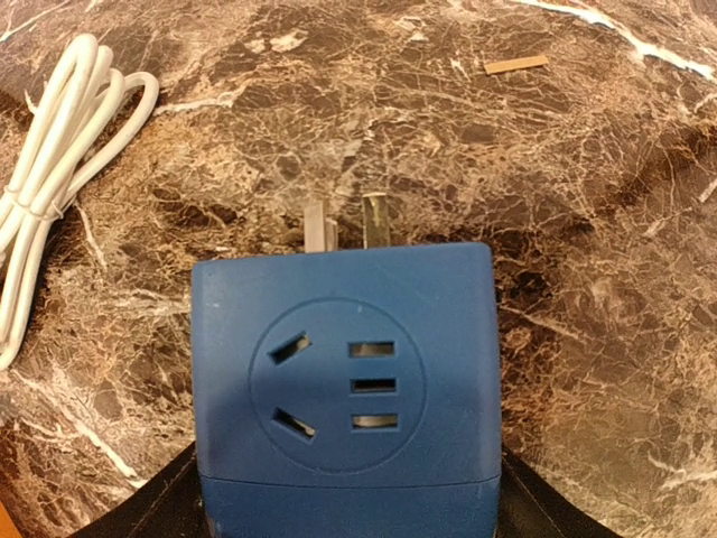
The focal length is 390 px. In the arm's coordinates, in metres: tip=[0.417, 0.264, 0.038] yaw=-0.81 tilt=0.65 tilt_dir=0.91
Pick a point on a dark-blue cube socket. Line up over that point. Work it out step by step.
Dark-blue cube socket: at (347, 370)
Spot straight below the gripper: (349, 465)
Gap right in the image ≈ 0.004 m
Gap up in the image ≈ 0.028 m
Image right, in the arm's axes = (cos(yaw), sin(yaw)) = (cos(-0.81), sin(-0.81)) = (0.689, -0.724)
Image up, in the arm's axes = (-sin(yaw), cos(yaw)) = (0.724, 0.689)
Move = gap right × image right + gap up × image up = 0.004 × (0.689, -0.724) + 0.028 × (0.724, 0.689) = (0.023, 0.016) m
Target = tip + move = (0.417, 0.264) + (0.023, 0.016) = (0.440, 0.280) m
Length of the move = √(0.023² + 0.016²) = 0.028 m
Already lined up (within 0.02 m)? 0.028 ≥ 0.02, so no
